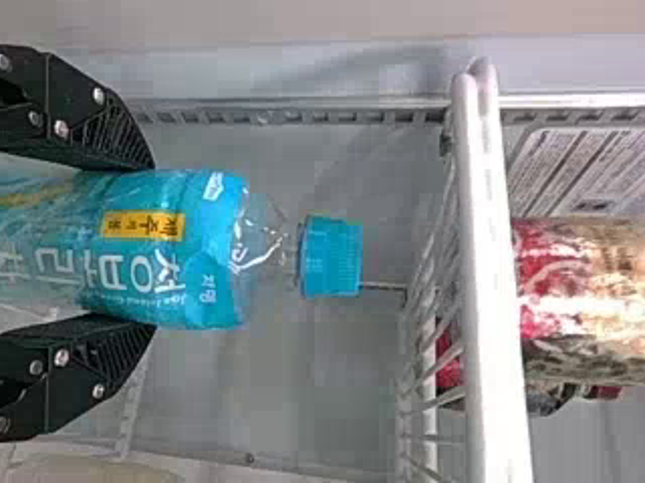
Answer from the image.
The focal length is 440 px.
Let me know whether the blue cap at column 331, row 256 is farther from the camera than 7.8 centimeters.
Yes.
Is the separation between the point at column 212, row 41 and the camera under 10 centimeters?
No.
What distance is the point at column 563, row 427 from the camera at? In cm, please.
The depth is 43.6 centimeters.
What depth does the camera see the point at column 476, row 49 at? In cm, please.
It's 18.1 centimeters away.
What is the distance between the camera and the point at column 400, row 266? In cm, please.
Estimated at 41.9 centimeters.
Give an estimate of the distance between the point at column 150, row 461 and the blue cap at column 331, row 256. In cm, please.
approx 39.1 centimeters
